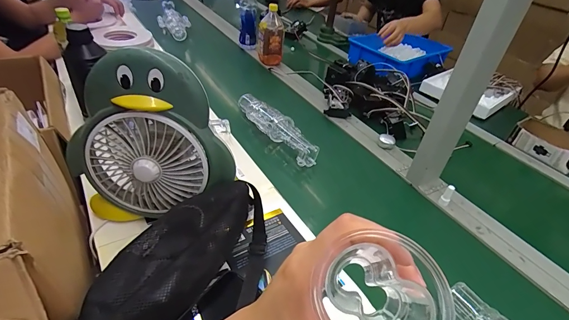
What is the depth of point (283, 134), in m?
0.795
